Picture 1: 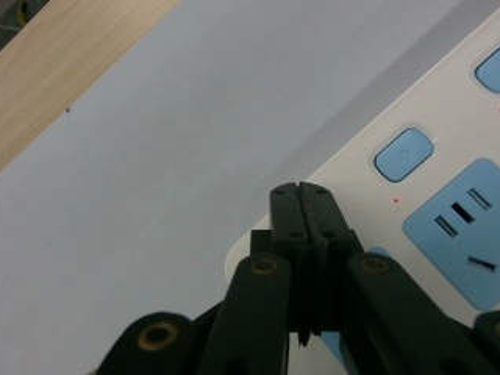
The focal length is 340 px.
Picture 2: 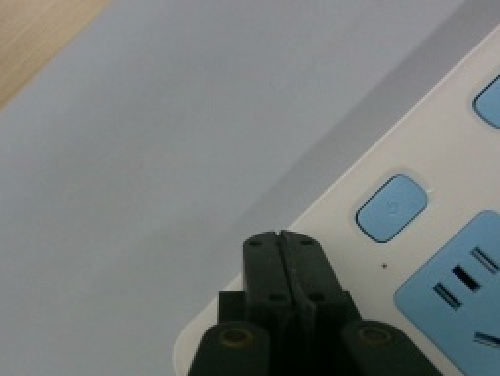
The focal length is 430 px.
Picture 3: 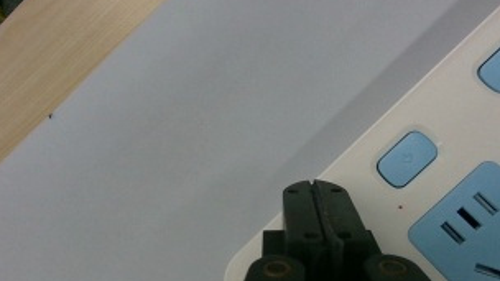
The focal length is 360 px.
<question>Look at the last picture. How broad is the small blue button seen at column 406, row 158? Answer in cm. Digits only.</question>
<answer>1.1</answer>
